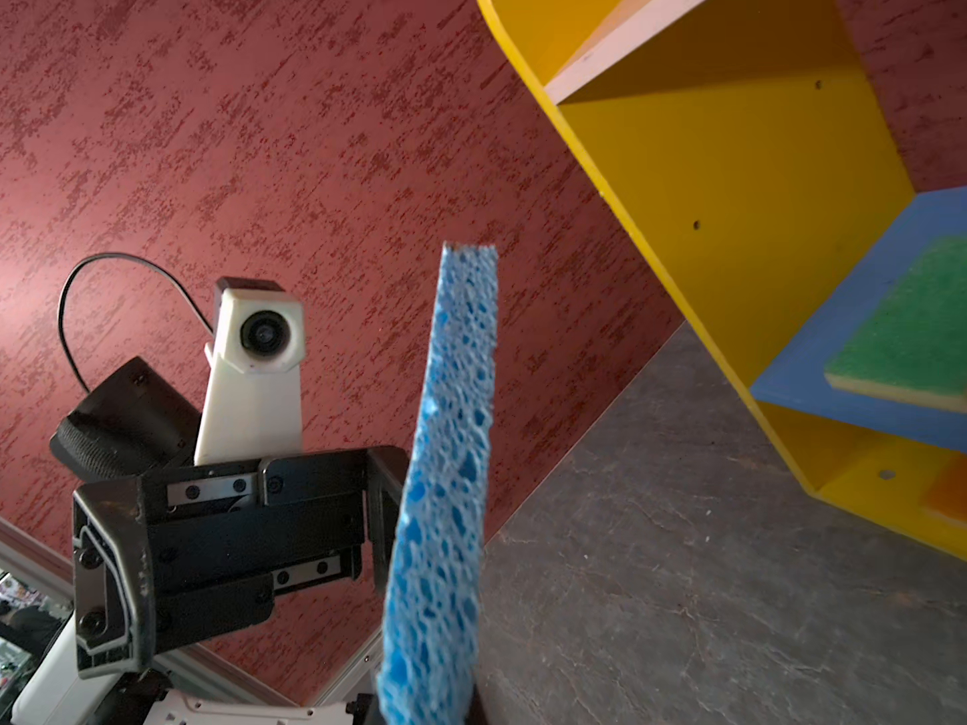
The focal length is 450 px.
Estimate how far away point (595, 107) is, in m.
0.286
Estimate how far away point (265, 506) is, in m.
0.211
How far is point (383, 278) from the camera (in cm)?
64.8
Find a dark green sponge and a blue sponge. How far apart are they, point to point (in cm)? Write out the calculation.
Dark green sponge: pixel (931, 343), depth ≈ 26.1 cm
Blue sponge: pixel (432, 593), depth ≈ 6.9 cm
Gap in the image plane ≈ 30.2 cm
Depth gap = 26.1 - 6.9 = 19.2 cm
Distance = sqrt(gap in the image plane^2 + depth gap^2) = sqrt(30.2^2 + 19.2^2) = 35.8 cm
